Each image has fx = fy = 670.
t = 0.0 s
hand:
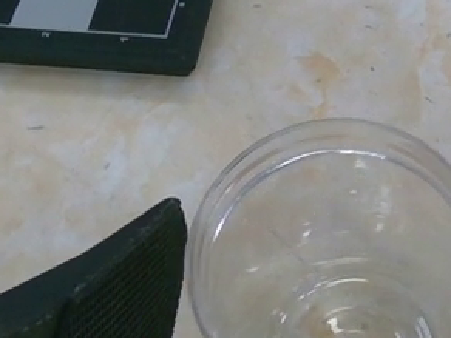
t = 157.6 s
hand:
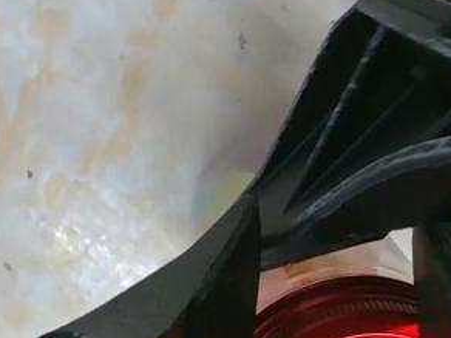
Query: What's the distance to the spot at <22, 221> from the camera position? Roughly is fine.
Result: ~10 in
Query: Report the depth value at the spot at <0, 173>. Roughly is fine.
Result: ~10 in
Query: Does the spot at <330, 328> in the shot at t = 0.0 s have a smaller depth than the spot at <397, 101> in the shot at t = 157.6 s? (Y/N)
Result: N
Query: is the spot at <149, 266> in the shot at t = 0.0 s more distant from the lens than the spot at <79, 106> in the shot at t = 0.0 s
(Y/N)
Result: N
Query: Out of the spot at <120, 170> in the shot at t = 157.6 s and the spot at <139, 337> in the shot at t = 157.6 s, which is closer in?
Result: the spot at <139, 337> in the shot at t = 157.6 s
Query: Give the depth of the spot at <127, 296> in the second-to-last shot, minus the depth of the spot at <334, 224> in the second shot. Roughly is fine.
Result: -1 in
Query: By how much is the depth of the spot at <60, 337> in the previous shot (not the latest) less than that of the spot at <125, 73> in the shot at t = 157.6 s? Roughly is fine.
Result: 6 in
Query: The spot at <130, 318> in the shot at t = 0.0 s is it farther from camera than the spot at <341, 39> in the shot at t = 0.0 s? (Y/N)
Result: N
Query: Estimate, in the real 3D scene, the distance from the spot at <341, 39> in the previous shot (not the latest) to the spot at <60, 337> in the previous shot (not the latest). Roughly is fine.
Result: ~9 in
